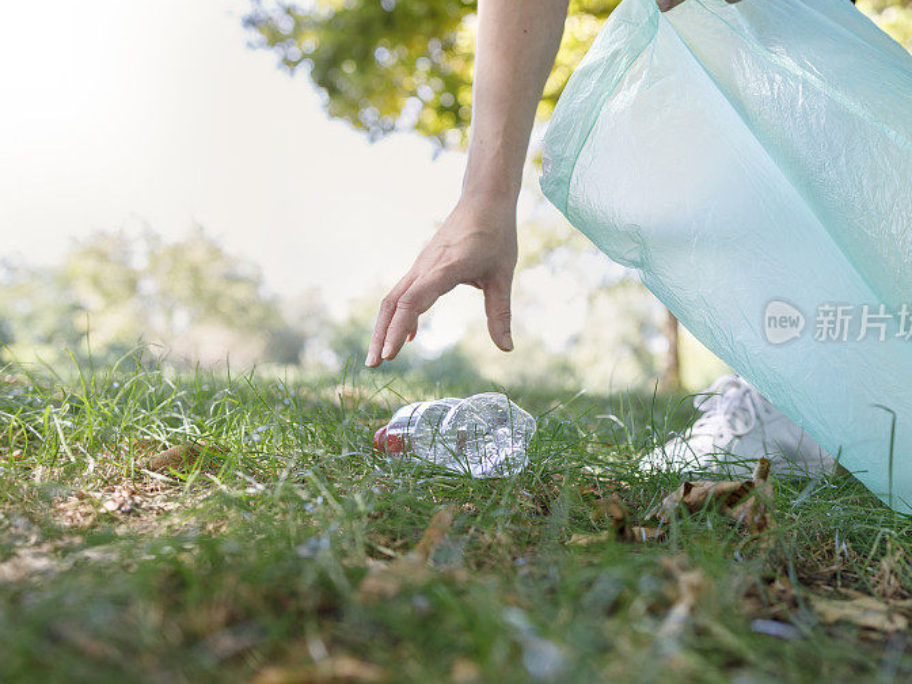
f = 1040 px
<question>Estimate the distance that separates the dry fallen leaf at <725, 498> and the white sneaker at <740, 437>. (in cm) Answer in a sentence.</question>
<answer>Measured in 3D, the distance from the dry fallen leaf at <725, 498> to the white sneaker at <740, 437> is 28.3 cm.</answer>
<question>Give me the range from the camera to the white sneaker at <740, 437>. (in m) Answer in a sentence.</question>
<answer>The distance between the lens and the white sneaker at <740, 437> is 1.126 m.</answer>
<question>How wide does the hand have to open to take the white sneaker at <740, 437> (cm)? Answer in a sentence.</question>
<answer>Side to side, the width of the white sneaker at <740, 437> is about 11.0 cm.</answer>
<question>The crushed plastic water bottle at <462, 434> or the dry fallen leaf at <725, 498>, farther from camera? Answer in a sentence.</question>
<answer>In terms of distance to the camera, between the crushed plastic water bottle at <462, 434> and the dry fallen leaf at <725, 498> the larger belongs to the crushed plastic water bottle.</answer>
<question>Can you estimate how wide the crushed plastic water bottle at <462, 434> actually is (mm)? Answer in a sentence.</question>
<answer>The estimated width of the crushed plastic water bottle at <462, 434> is 69 mm.</answer>
